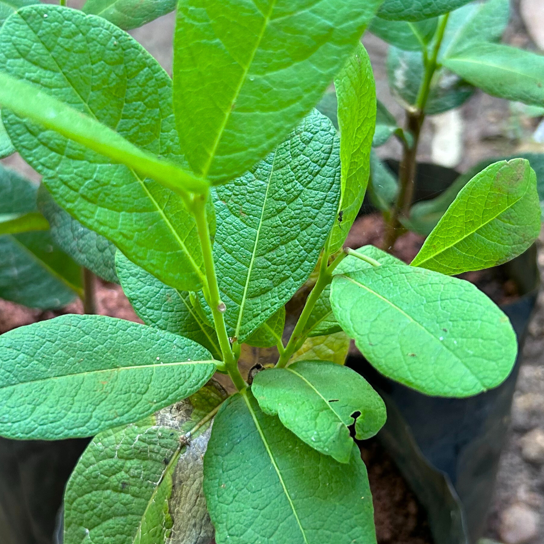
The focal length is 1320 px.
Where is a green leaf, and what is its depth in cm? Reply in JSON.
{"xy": [8, 98], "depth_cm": 22.9}
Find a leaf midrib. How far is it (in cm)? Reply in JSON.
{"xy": [269, 14], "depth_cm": 26.0}
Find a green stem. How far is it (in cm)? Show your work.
Location: (215, 290)
Endpoints: (195, 197), (240, 391)
Size in pixels = √((240 − 195)² + (391 − 197)²) = 199 px
Physical size ≈ 4.3 cm
Distance from the camera = focal length × physical size / size in pixels = 1320 × 4.3 / 199 = 28.5 cm
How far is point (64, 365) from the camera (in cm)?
28.9
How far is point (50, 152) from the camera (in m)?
0.273
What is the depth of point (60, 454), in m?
0.414
